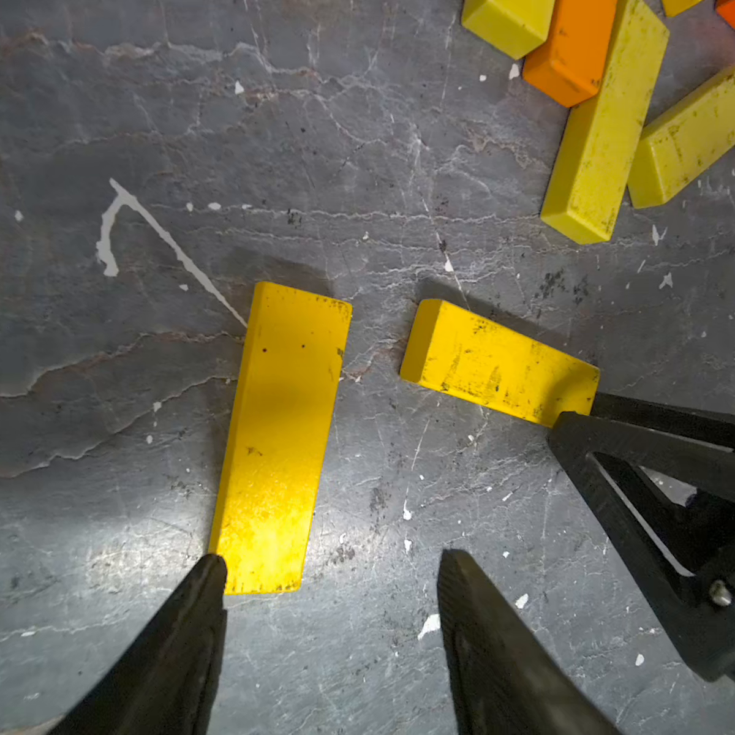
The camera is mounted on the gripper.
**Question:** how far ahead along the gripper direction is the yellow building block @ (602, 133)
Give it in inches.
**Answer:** Approx. 4.9 inches.

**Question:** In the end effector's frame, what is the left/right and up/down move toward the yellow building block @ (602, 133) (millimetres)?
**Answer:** Right 109 millimetres, up 87 millimetres.

